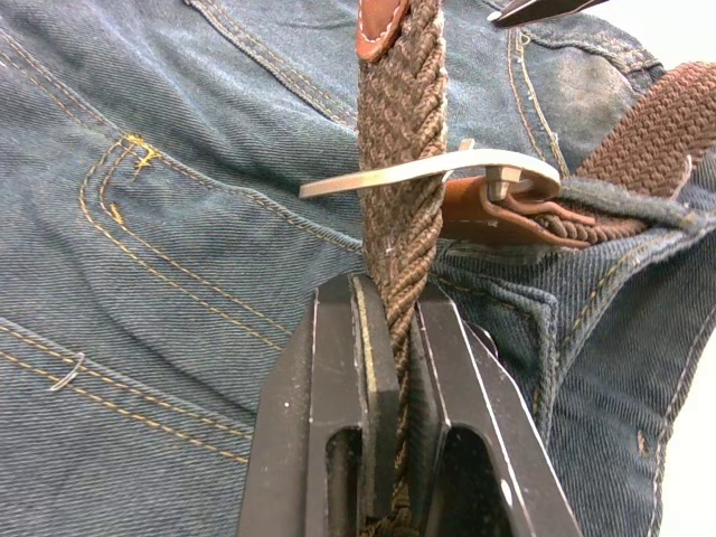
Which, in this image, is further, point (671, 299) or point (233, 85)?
point (233, 85)

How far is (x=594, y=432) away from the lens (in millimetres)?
119

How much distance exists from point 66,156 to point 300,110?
91 millimetres

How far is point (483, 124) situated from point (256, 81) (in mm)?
104

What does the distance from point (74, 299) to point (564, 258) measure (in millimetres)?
136

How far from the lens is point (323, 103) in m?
0.20

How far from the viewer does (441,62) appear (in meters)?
0.07

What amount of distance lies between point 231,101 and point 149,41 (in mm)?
55

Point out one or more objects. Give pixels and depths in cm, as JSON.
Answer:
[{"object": "braided belt", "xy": [396, 144], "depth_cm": 8.0}, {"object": "buckle", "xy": [446, 170], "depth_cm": 7.0}]

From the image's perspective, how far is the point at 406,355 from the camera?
68 millimetres

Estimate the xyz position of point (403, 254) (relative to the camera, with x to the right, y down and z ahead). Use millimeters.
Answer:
(8, -2, 73)

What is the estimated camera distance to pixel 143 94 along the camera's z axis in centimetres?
17.7

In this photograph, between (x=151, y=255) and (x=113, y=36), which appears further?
(x=113, y=36)

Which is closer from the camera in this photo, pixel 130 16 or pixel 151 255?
pixel 151 255

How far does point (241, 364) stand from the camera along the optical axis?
12.2cm

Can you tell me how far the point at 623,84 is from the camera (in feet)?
0.68

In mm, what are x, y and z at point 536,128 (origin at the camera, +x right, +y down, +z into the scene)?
(82, -63, 197)

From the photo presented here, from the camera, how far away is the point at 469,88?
0.21 meters
